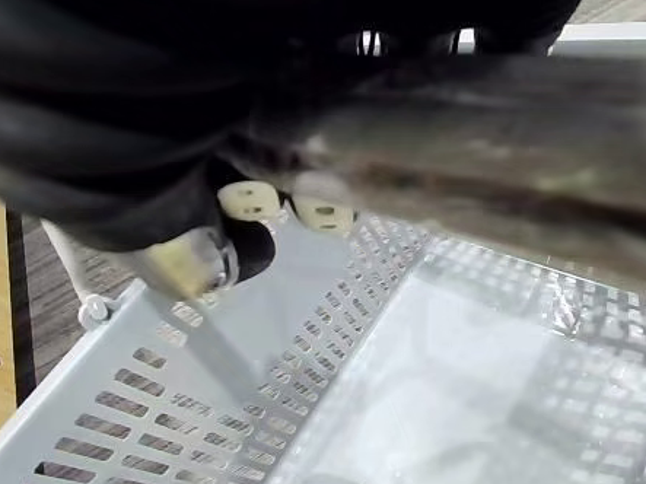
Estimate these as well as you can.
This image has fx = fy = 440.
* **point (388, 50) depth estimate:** 6.4 cm.
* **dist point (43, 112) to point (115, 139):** 0.9 cm.
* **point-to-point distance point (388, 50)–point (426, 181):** 2.2 cm.
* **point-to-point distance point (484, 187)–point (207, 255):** 6.1 cm.
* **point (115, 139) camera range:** 6.2 cm.
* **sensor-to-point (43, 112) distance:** 5.7 cm.
